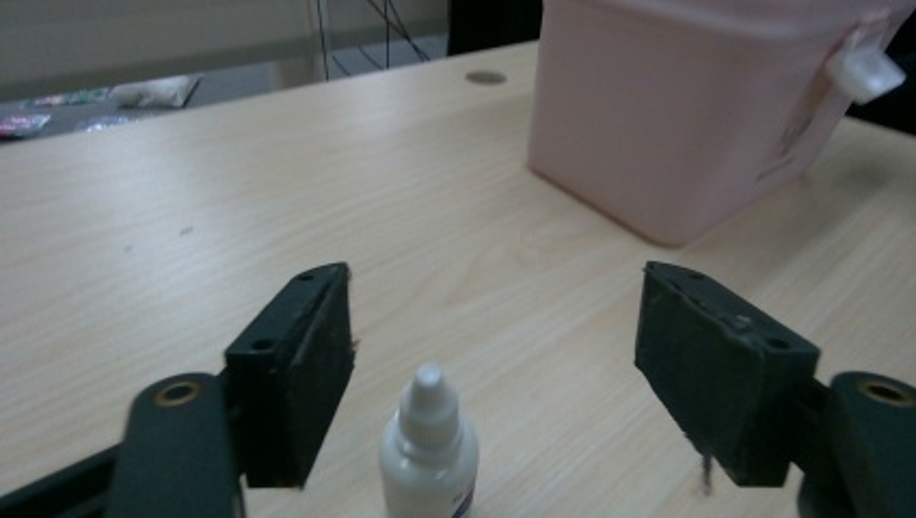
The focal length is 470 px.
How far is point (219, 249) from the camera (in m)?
0.286
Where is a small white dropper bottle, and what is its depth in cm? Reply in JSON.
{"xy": [428, 454], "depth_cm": 12.8}
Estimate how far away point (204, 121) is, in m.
0.426
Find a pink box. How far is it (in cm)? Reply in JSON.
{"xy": [668, 119], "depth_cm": 26.8}
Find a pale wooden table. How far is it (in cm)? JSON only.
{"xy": [217, 216], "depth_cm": 31.2}
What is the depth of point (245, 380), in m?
0.067
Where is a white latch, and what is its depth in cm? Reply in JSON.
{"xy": [869, 70], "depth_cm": 26.5}
